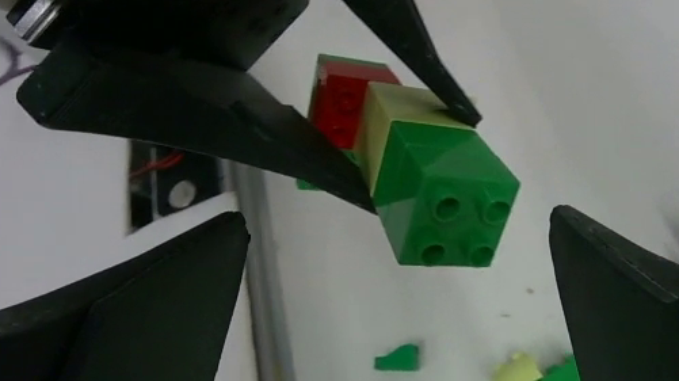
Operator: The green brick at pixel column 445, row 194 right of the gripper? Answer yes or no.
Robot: Yes
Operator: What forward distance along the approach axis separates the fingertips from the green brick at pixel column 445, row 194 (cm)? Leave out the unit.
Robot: 0.7
